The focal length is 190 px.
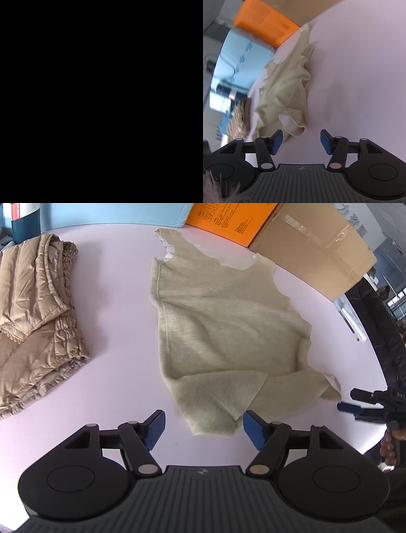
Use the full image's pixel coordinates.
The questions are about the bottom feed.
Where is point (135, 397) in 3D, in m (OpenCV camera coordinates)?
(-0.066, 0.027, 0.178)

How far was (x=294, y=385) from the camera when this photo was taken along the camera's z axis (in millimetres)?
268

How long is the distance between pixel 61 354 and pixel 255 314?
11.27 inches

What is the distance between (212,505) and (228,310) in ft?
0.887

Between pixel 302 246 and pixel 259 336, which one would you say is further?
pixel 302 246

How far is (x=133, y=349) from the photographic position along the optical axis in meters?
0.199

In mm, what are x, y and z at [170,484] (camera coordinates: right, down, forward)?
(-10, 36, 52)

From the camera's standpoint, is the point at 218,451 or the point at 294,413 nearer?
the point at 218,451

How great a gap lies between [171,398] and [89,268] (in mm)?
235

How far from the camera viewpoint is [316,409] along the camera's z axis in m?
0.271

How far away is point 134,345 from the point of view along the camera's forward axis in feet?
0.662

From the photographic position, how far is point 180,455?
169mm

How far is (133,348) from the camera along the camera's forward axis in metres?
0.200

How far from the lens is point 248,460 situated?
190 mm

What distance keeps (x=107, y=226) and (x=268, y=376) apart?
0.443m

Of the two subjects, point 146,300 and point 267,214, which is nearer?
point 146,300

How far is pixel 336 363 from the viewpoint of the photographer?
37.9cm
